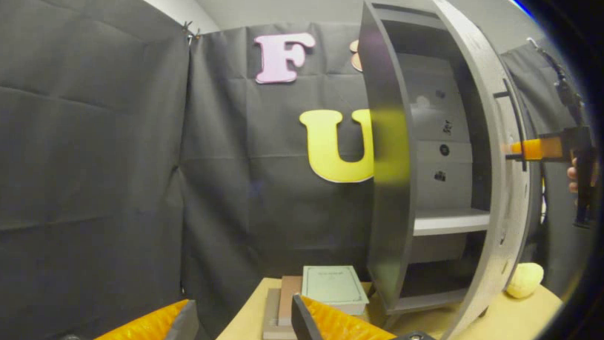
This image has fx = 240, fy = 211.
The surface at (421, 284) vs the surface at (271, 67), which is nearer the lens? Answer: The surface at (421, 284)
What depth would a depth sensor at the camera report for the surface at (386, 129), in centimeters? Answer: 60.5 cm
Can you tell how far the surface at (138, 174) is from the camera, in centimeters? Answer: 69.8 cm
